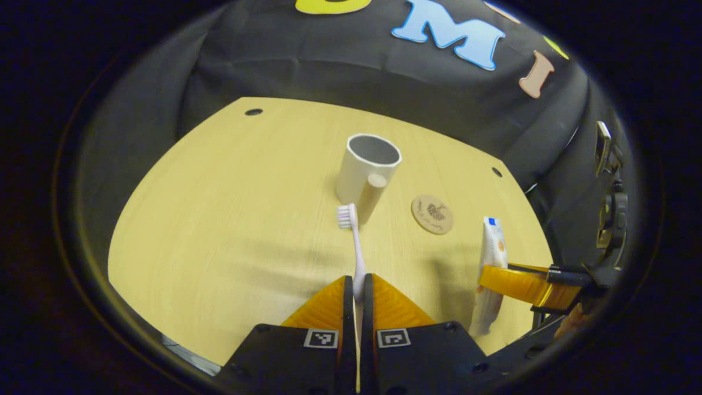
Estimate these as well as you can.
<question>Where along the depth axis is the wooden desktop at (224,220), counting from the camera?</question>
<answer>That's 0.212 m.</answer>
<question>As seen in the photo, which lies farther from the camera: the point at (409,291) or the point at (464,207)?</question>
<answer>The point at (464,207) is the farther one.</answer>
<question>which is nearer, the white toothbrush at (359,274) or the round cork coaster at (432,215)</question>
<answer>The white toothbrush is nearer.</answer>
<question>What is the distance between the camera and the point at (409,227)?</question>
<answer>Around 0.276 m.</answer>
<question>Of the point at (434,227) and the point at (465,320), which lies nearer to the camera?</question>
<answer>The point at (465,320) is the nearer one.</answer>
